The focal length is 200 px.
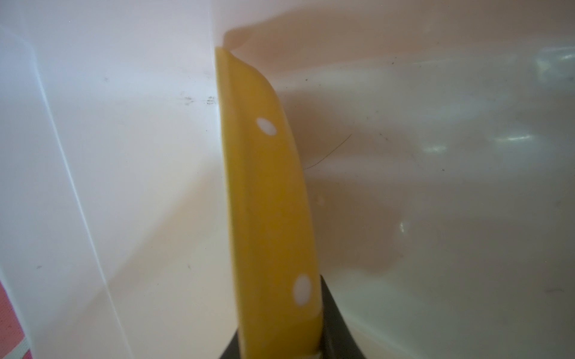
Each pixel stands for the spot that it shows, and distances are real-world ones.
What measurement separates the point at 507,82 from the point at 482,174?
0.04 meters

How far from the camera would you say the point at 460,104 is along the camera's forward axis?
98 millimetres

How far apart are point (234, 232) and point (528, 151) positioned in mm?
129

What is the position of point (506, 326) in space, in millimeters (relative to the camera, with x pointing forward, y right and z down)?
(111, 119, 81)

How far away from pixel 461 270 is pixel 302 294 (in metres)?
0.11

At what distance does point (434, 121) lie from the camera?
107 mm

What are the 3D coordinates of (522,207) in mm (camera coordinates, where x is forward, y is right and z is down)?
(96, 111, 16)

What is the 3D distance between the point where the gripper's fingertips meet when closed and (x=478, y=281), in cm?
11.0

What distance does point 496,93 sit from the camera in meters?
0.09

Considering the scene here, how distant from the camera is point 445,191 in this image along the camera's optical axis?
11.2cm

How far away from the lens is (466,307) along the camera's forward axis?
0.12 meters

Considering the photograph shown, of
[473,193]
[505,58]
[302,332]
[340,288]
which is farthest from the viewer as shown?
[340,288]

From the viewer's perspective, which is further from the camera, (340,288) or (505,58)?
(340,288)

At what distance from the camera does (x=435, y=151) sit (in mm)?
110

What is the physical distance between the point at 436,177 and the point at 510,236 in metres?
0.04

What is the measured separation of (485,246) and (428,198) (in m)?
0.04

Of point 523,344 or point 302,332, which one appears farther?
point 523,344

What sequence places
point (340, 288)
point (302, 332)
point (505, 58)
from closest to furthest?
1. point (302, 332)
2. point (505, 58)
3. point (340, 288)

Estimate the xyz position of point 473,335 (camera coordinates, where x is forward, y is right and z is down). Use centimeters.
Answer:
(12.2, 11.1, 9.4)

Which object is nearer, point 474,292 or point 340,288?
point 474,292

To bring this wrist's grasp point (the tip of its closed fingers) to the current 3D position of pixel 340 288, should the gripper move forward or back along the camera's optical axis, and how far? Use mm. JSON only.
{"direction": "forward", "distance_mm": 83}

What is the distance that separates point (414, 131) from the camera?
11.3cm

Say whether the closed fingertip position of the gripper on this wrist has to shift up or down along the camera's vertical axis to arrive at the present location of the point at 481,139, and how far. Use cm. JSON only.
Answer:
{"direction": "up", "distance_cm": 6.5}

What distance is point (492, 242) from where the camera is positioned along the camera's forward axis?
0.349 feet

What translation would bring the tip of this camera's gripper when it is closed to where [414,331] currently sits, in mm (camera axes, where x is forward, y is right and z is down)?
(51, 90, 58)

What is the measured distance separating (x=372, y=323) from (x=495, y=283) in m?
0.09

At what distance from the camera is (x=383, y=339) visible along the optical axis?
0.16m
